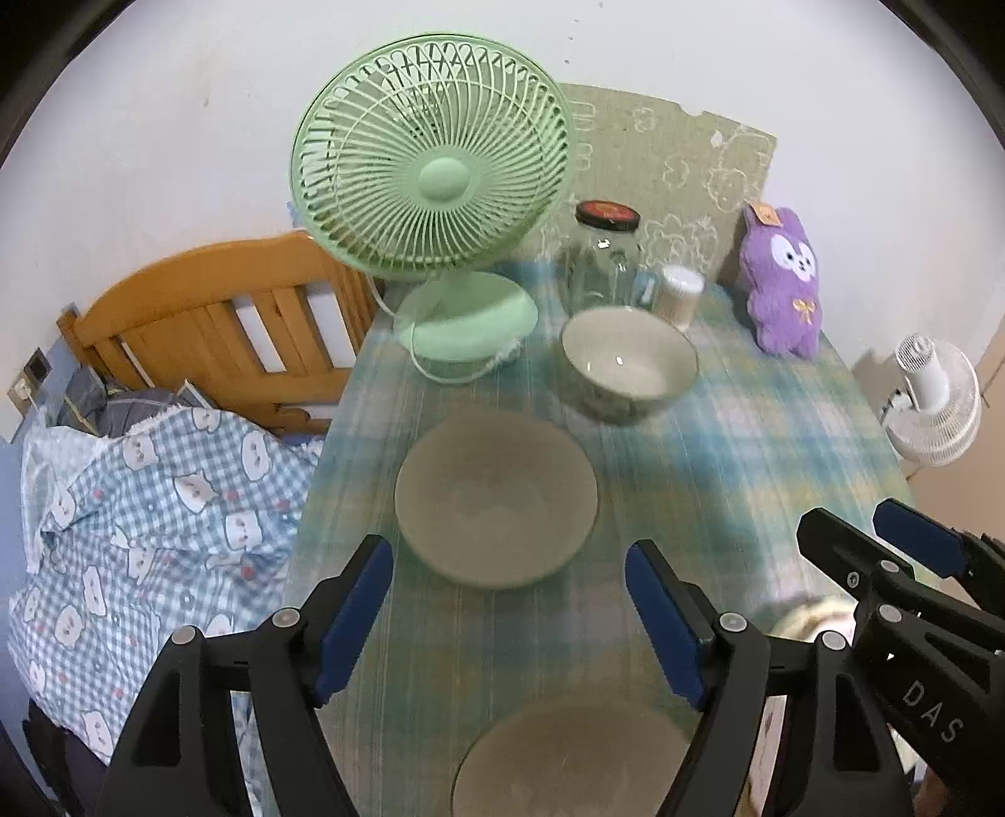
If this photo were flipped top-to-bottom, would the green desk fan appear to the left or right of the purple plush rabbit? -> left
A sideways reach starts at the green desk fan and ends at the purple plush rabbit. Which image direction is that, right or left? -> right
